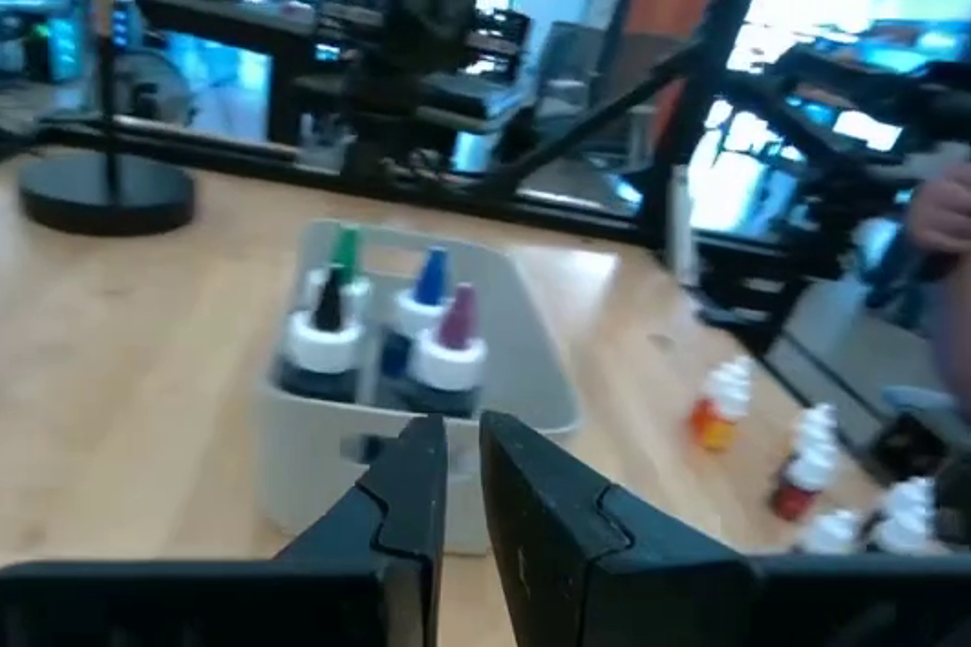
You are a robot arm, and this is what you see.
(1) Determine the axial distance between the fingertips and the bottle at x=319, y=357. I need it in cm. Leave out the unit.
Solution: 12
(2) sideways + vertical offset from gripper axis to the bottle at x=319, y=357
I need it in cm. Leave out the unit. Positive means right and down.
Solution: (-4, 4)
